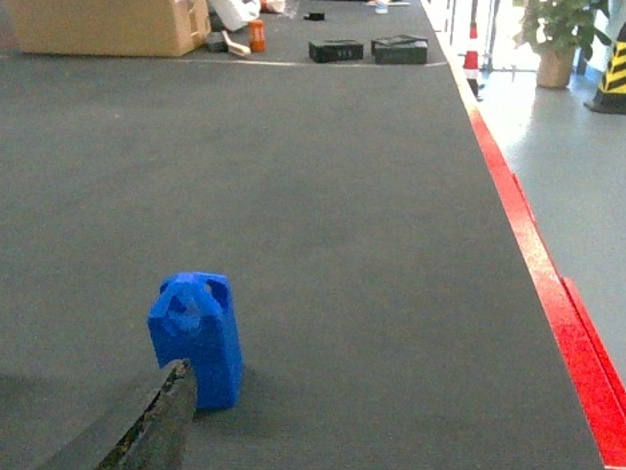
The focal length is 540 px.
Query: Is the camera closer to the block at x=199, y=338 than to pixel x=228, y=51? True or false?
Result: True
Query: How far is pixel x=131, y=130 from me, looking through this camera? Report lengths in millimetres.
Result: Around 955 millimetres.
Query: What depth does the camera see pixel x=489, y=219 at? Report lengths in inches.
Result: Its depth is about 24.5 inches.
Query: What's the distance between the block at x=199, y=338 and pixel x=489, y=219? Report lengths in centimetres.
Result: Estimated: 40.9 centimetres.
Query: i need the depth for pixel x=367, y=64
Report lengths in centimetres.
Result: About 139.0 centimetres from the camera.
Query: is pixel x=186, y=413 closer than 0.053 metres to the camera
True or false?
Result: False
